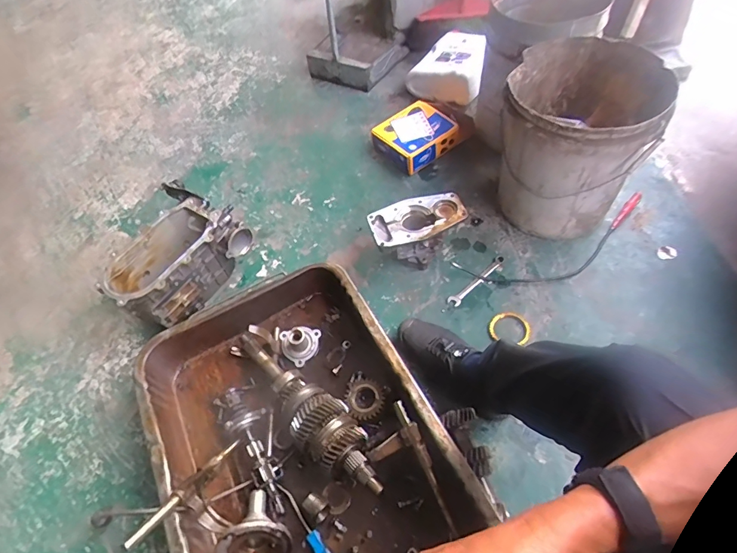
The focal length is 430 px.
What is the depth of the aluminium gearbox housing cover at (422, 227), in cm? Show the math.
Opposite edges: (377, 246), (466, 210)
True size across the line of sight: about 21.9 cm
Size in the image = sqrt((466 - 377)^2 + (246 - 210)^2) = 96 px
Depth = focal length * true size / size in the image = 430 * 21.9 / 96 = 98.1 cm
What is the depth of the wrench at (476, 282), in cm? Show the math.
Opposite edges: (448, 305), (503, 257)
True size across the line of sight: about 16.5 cm
Size in the image = sqrt((503 - 448)^2 + (305 - 257)^2) = 73 px
Depth = focal length * true size / size in the image = 430 * 16.5 / 73 = 97.2 cm
